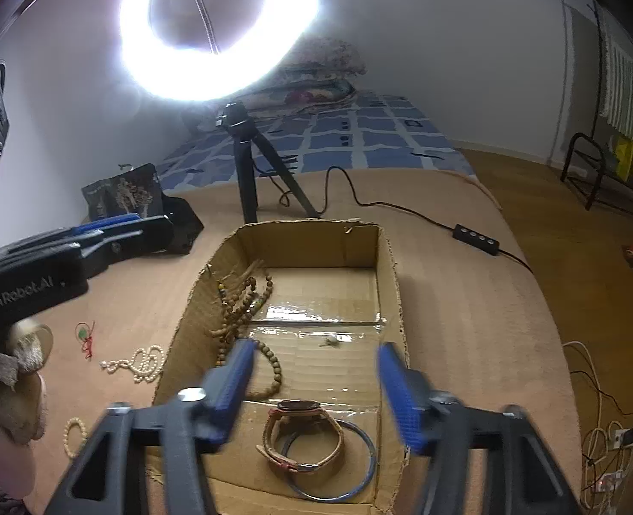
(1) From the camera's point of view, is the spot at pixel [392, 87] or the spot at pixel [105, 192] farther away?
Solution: The spot at pixel [392, 87].
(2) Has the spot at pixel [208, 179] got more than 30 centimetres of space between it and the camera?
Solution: Yes.
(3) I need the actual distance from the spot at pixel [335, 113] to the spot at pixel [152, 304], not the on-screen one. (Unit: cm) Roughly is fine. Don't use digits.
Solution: Ninety-one centimetres.
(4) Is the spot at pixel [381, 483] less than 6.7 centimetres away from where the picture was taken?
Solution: No.
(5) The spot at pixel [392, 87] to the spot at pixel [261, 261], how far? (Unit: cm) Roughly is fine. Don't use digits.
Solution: One hundred forty centimetres.
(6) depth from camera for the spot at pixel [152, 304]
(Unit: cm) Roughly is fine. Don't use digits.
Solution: Thirty centimetres.
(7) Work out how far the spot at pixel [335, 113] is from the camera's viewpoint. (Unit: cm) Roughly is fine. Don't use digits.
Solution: Ninety-one centimetres.
